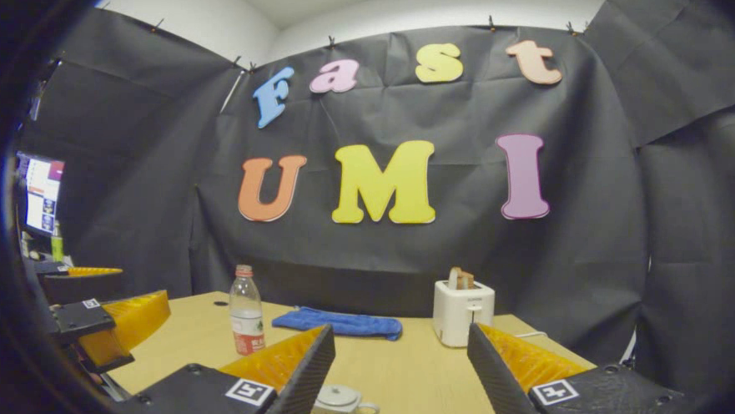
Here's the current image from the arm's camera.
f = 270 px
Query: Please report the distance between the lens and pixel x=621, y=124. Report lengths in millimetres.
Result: around 572 mm
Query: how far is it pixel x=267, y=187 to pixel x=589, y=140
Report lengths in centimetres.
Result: around 123.9 cm
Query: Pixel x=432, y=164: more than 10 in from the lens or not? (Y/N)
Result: Y
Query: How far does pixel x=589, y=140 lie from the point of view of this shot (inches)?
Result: around 25.1 in
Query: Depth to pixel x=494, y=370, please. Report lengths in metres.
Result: around 0.086 m
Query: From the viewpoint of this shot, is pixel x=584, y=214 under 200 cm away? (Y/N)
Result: Y
